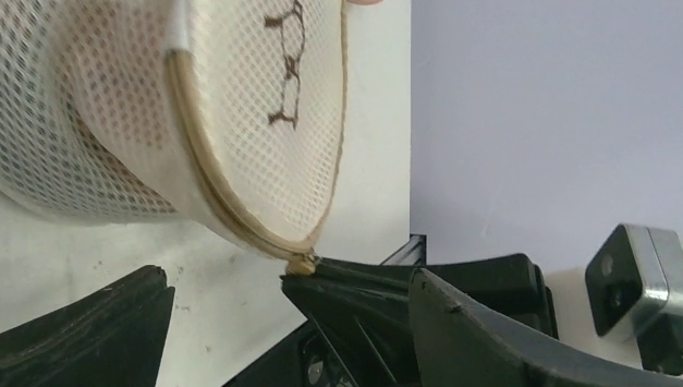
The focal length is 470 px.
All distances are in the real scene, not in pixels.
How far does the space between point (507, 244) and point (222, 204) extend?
66.0cm

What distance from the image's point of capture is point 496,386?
0.079 metres

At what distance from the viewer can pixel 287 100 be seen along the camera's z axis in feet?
0.686

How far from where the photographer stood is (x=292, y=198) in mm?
216

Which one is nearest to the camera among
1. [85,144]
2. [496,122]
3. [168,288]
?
[168,288]

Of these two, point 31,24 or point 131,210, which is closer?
point 31,24

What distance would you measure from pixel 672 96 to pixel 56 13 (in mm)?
698

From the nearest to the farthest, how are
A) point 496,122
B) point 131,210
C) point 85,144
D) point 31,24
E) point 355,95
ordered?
point 31,24, point 85,144, point 131,210, point 355,95, point 496,122

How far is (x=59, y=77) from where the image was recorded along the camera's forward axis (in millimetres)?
167

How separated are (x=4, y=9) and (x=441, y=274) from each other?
220 mm

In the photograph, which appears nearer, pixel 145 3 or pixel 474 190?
pixel 145 3

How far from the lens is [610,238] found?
0.743ft

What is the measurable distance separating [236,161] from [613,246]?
17.4 cm

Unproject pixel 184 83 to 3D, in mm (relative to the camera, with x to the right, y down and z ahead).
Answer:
(-48, -34, 143)

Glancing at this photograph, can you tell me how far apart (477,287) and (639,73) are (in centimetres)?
54.5

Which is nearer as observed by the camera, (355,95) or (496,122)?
(355,95)

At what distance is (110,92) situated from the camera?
16.1 centimetres

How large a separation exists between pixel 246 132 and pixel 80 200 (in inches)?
3.60

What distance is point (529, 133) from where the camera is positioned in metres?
0.708

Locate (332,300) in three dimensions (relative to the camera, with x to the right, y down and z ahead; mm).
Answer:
(-4, 52, 227)

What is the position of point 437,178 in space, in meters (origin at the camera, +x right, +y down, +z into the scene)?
(0.153, -0.024, 0.779)

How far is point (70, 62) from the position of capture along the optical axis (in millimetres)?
164

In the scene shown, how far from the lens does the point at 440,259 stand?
2.640ft
